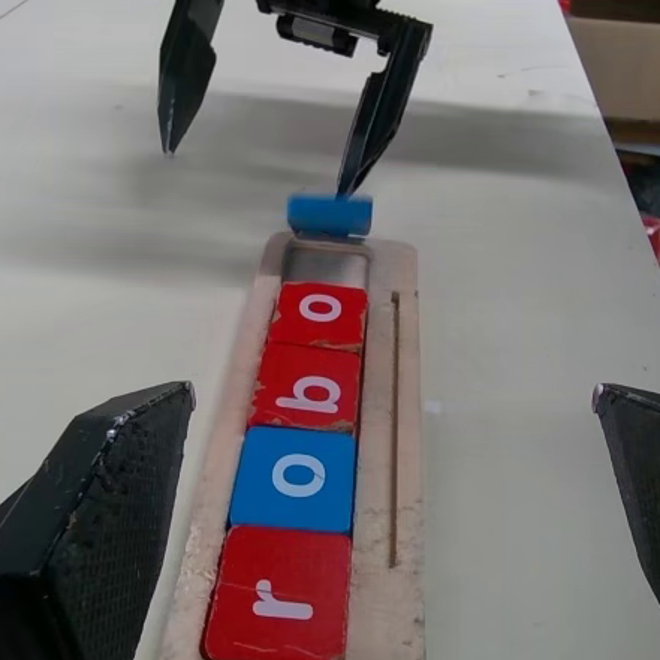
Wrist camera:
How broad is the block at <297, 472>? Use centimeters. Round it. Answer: 3 cm
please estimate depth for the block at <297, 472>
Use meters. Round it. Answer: Depth: 0.16 m.
